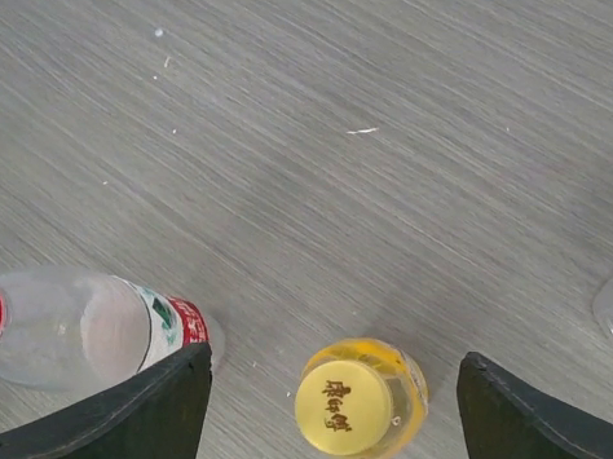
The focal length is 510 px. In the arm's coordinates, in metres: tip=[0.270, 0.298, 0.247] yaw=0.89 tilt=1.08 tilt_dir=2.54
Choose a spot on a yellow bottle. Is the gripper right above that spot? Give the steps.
Yellow bottle: at (362, 392)
Spot straight below the gripper: (336, 362)
Error right in the picture ≈ 0.008 m
Error up in the picture ≈ -0.009 m
Picture right, in the arm's axes = (cos(yaw), sin(yaw)) = (cos(0.89), sin(0.89)) = (0.629, 0.777)
Picture up, in the arm's axes = (-sin(yaw), cos(yaw)) = (-0.777, 0.629)
Move = error right × picture right + error up × picture up = 0.008 × (0.629, 0.777) + (-0.009) × (-0.777, 0.629) = (0.012, 0.001) m
Target = tip + move = (0.270, 0.298) + (0.012, 0.001) = (0.282, 0.299) m
Length of the move = √(0.012² + 0.001²) = 0.012 m
Lined up (within 0.02 m)? 0.012 < 0.02, so yes
